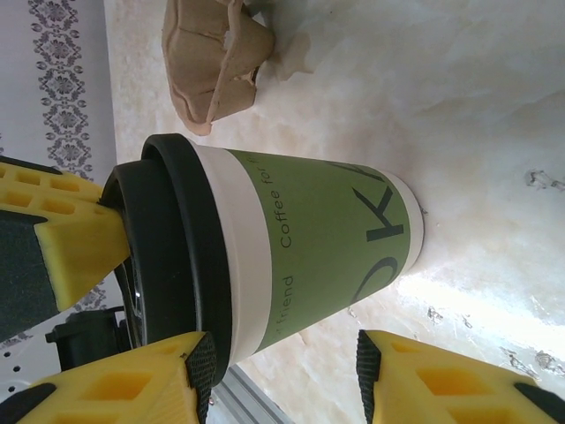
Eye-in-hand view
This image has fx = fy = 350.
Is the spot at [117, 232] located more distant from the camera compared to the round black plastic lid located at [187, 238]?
Yes
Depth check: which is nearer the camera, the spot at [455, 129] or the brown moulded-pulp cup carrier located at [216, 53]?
The spot at [455, 129]
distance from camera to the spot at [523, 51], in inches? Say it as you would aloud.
Five inches
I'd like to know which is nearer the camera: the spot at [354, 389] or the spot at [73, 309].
The spot at [354, 389]
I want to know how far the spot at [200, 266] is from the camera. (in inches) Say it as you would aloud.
Three inches
